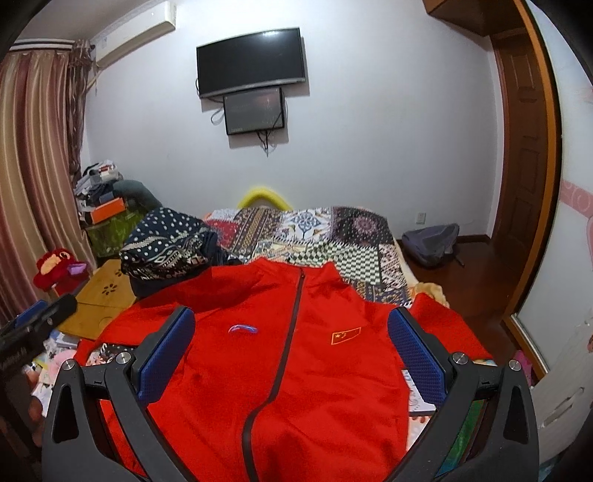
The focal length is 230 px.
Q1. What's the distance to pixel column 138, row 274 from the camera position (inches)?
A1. 17.4 inches.

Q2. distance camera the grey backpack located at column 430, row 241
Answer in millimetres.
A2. 1386 millimetres.

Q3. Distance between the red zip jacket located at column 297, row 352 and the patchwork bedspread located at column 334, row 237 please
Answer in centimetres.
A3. 49.0 centimetres.

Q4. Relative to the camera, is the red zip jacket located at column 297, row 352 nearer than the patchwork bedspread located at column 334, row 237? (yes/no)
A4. Yes.

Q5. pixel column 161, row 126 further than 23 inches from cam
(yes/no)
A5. Yes.

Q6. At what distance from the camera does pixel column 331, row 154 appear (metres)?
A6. 1.479 metres.

